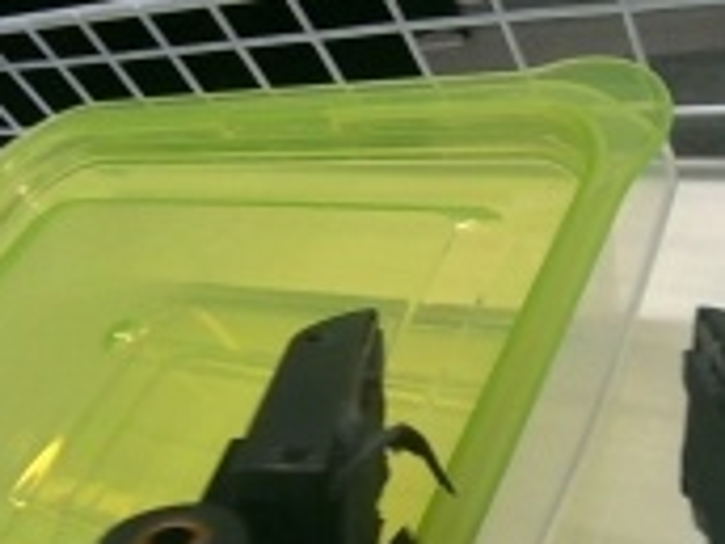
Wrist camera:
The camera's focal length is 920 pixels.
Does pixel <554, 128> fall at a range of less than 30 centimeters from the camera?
Yep.
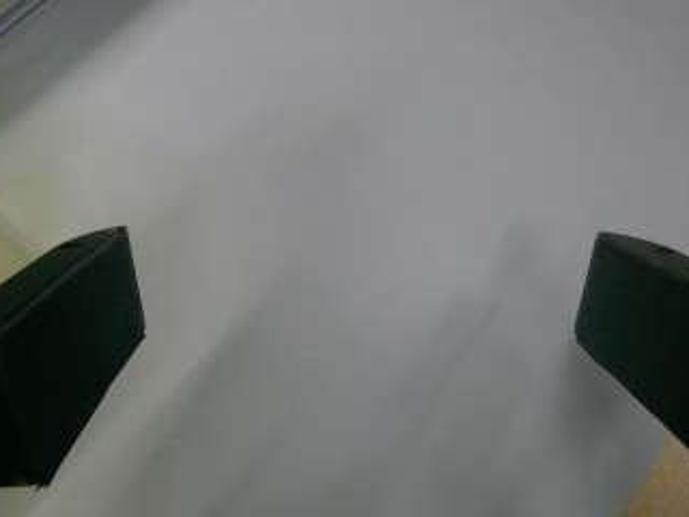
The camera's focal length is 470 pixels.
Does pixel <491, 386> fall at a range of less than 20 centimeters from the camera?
Yep.
